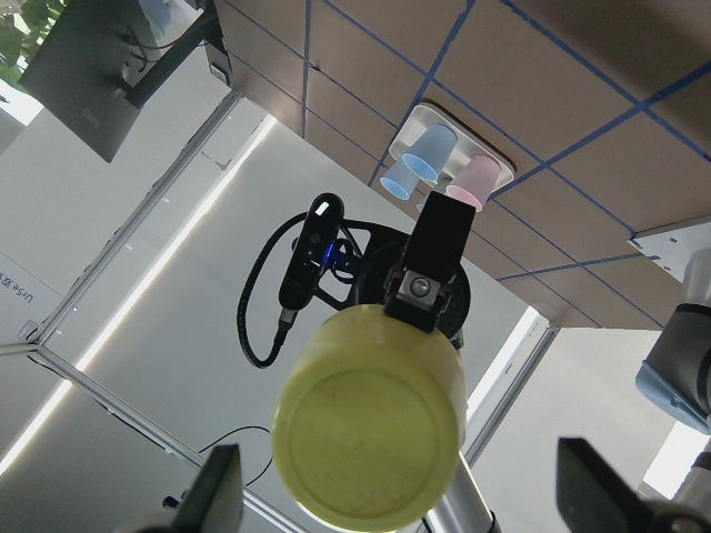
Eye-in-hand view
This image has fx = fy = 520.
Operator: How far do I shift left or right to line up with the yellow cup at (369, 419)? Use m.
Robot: Maybe 0.008m to the left.
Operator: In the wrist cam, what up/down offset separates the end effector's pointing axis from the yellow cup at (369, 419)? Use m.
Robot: Roughly 0.003m up.
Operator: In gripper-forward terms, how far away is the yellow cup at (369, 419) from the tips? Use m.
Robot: 0.019m or so.
